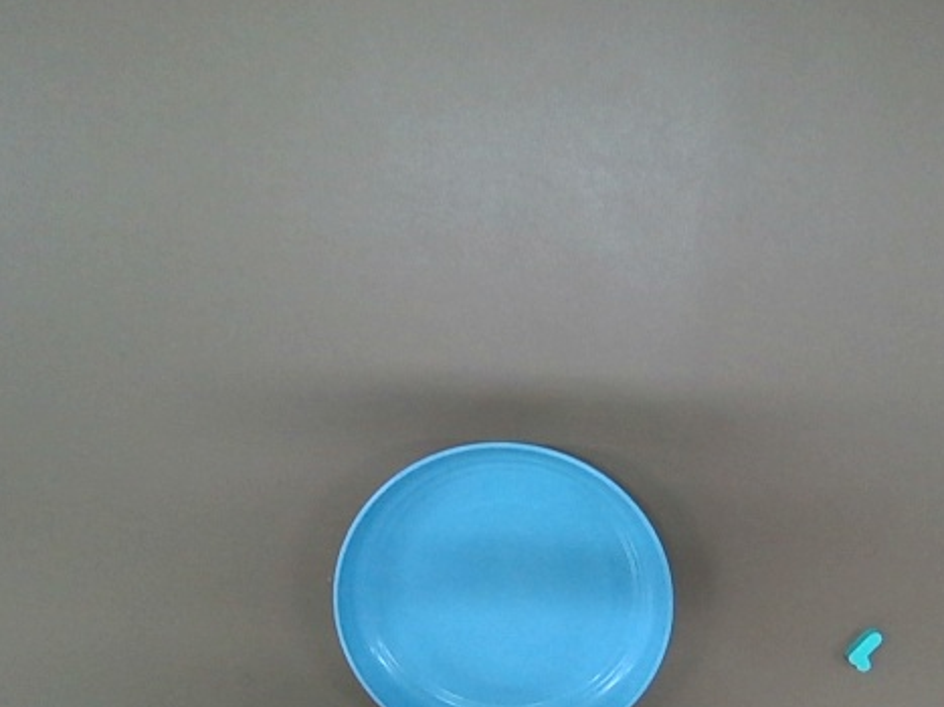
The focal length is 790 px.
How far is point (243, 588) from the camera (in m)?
0.48
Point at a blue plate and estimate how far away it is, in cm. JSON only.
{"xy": [506, 584], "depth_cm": 47.7}
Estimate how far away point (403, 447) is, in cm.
45.9
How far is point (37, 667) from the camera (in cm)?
49.1
